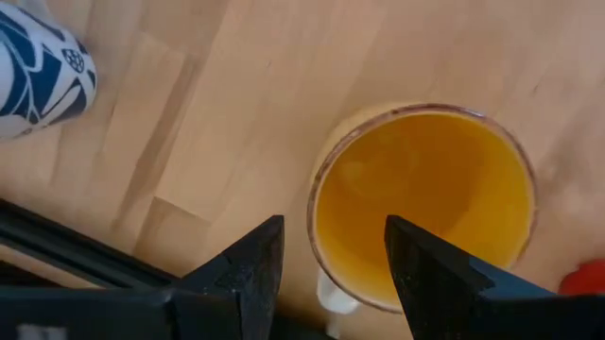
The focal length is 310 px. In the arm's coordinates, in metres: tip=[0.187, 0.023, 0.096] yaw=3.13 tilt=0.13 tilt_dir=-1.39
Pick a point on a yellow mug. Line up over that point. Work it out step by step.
Yellow mug: at (421, 161)
Going straight down, the gripper lands at: (324, 166)
Offset right in the picture ≈ 0.067 m
Offset up in the picture ≈ 0.004 m
Picture right, in the arm's axes = (cos(yaw), sin(yaw)) = (cos(3.13), sin(3.13)) = (-1.000, 0.012)
Picture up, in the arm's axes = (-sin(yaw), cos(yaw)) = (-0.012, -1.000)
Move = offset right · picture right + offset up · picture up = 0.067 · (-1.000, 0.012) + 0.004 · (-0.012, -1.000) = (-0.067, -0.003) m
New position = tip + move = (0.187, 0.023) + (-0.067, -0.003) = (0.120, 0.020) m
Distance to move = √((-0.067)² + (-0.003)²) = 0.067 m
Lined up before the move (within 0.02 m)? 0.067 ≥ 0.02, so no
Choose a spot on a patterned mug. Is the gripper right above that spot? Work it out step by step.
Patterned mug: at (47, 65)
Going straight down, the gripper lands at: (324, 166)
Offset right in the picture ≈ -0.145 m
Offset up in the picture ≈ 0.064 m
Picture right, in the arm's axes = (cos(yaw), sin(yaw)) = (cos(3.13), sin(3.13)) = (-1.000, 0.012)
Picture up, in the arm's axes = (-sin(yaw), cos(yaw)) = (-0.012, -1.000)
Move = offset right · picture right + offset up · picture up = -0.145 · (-1.000, 0.012) + 0.064 · (-0.012, -1.000) = (0.144, -0.066) m
New position = tip + move = (0.187, 0.023) + (0.144, -0.066) = (0.331, -0.043) m
Distance to move = √(0.144² + (-0.066)²) = 0.158 m
Lined up (within 0.02 m)? 0.158 ≥ 0.02, so no
